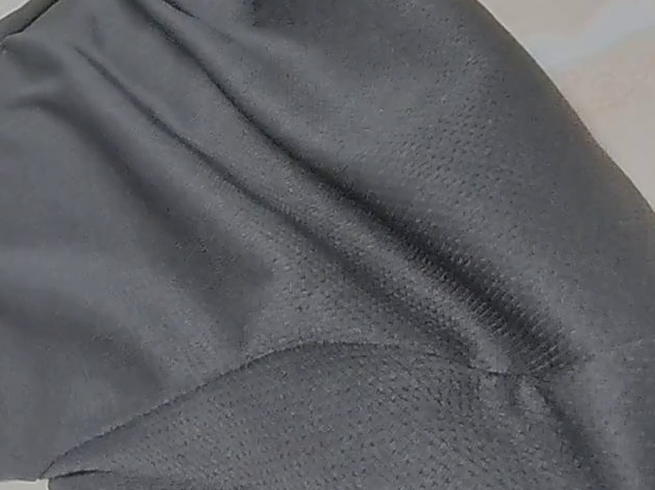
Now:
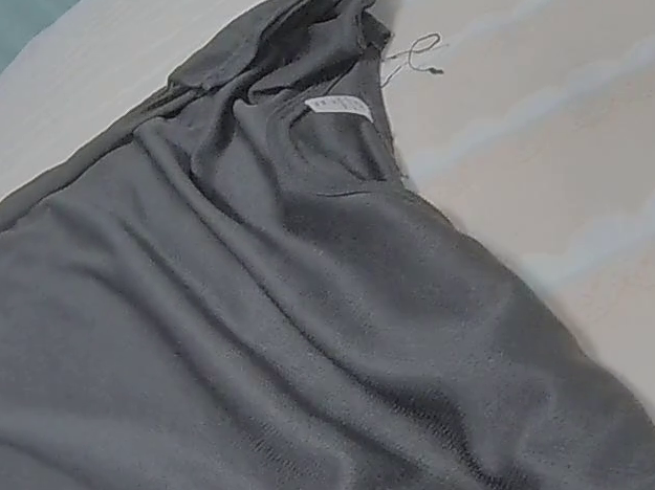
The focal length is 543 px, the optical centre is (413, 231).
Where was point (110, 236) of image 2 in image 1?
[63, 61]
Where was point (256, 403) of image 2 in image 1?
[192, 201]
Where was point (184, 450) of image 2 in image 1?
[108, 264]
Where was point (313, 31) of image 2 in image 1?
out of view
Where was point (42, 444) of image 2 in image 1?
out of view
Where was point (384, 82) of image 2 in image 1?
out of view
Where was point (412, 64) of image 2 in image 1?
out of view
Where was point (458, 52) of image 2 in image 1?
out of view
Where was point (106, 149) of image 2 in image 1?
out of view
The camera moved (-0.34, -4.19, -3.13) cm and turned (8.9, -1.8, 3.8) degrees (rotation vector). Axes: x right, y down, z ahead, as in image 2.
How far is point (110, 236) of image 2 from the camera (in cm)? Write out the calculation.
In image 1: (63, 61)
Lens distortion: too large to triangulate
Estimated depth ~ 31.1 cm
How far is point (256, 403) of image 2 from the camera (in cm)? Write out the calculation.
In image 1: (192, 201)
Lens distortion: too large to triangulate
Estimated depth ~ 18.4 cm
